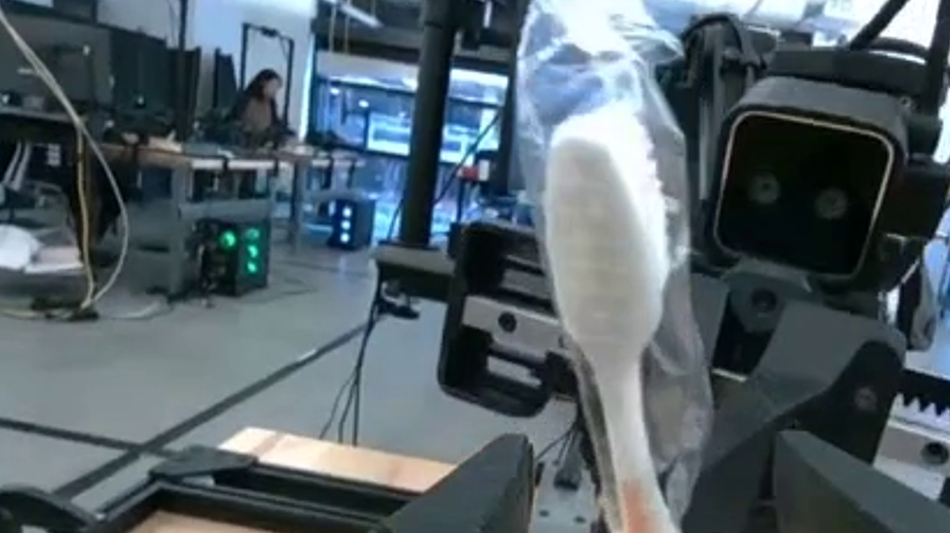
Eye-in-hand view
the toothbrush at (601, 200) offset from gripper (L/R) - Left: 0.7 centimetres.
the toothbrush at (601, 200) depth from viewpoint - 9.3 centimetres.
